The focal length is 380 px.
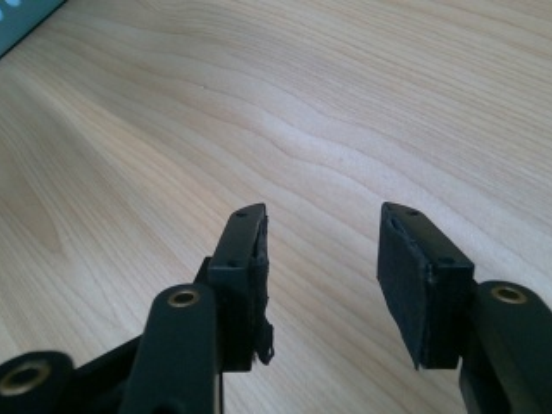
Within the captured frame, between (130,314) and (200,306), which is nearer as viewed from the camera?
(200,306)

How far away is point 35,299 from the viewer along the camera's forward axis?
0.179m

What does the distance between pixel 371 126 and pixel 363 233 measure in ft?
0.175

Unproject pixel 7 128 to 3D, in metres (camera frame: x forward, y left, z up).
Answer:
(0.235, 0.164, 0.048)

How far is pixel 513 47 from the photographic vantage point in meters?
0.173

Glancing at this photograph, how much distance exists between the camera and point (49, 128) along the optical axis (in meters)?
0.226

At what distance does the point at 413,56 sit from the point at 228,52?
0.102m

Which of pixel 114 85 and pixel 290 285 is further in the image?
pixel 114 85

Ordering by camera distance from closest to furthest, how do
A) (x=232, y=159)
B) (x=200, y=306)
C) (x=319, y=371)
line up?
1. (x=200, y=306)
2. (x=319, y=371)
3. (x=232, y=159)

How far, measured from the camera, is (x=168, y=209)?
0.182 metres

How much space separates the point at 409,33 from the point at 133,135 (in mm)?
156

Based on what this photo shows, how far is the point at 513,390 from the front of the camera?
5.0 cm

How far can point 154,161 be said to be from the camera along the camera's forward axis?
196 mm

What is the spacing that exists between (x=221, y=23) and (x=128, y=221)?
0.133 metres

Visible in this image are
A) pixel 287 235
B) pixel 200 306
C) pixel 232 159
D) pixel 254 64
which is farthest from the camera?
pixel 254 64

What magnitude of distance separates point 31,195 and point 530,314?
22.9 cm

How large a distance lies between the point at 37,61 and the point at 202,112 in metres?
0.141

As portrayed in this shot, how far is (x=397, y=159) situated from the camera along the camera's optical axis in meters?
0.164

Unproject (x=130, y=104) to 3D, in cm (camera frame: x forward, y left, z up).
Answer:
(21.8, 8.3, 5.9)

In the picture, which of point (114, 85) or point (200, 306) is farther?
point (114, 85)

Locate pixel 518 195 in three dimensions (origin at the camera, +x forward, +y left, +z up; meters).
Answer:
(0.145, -0.097, 0.004)

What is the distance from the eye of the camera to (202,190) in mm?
182

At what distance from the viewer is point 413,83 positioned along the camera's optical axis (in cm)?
17.8
